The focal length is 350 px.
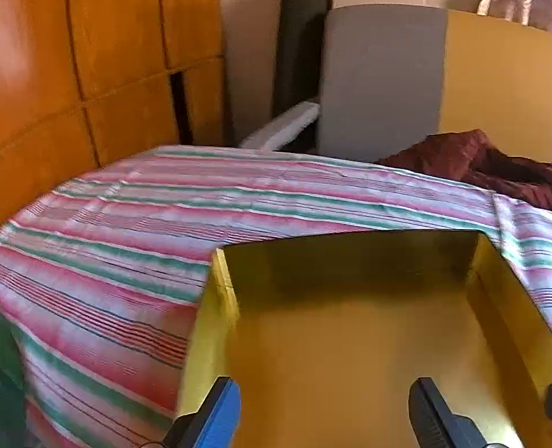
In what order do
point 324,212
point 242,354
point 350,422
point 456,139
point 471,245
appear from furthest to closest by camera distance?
point 456,139 → point 324,212 → point 471,245 → point 242,354 → point 350,422

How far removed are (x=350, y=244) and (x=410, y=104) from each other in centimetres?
79.0

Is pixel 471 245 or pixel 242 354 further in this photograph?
pixel 471 245

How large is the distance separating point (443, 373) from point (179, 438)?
9.15 inches

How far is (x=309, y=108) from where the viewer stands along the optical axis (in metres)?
1.04

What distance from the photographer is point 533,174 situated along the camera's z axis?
542mm

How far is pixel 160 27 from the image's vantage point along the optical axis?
992 millimetres

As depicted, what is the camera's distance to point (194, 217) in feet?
1.62

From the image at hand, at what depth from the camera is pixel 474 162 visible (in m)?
0.60

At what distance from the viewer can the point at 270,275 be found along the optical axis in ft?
1.12

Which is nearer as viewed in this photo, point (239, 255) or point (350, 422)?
point (350, 422)

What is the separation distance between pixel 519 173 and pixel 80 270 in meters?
0.77

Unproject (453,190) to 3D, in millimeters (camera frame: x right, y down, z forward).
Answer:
(271, -61, 491)

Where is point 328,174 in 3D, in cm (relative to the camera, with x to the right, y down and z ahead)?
(8.4, -8.3, 56.2)

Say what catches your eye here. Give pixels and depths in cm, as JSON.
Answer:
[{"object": "striped cloth", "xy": [117, 246], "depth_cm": 45.7}]

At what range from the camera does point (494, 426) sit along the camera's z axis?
18.6 centimetres

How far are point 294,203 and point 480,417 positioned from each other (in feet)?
1.18

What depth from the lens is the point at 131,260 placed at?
42.4 cm
